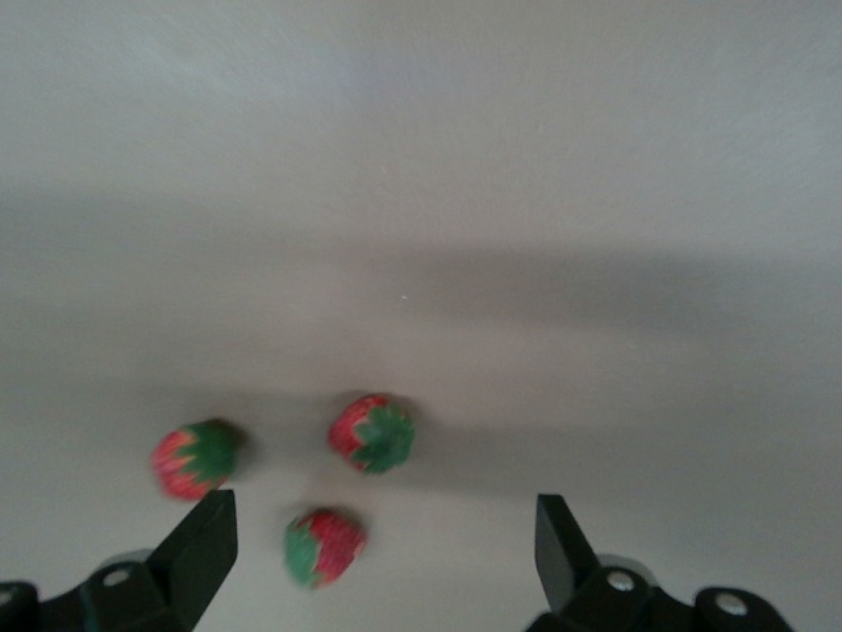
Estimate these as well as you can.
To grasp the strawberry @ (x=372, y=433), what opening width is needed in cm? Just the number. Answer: 3.2
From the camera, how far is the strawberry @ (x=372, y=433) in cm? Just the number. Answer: 20.2
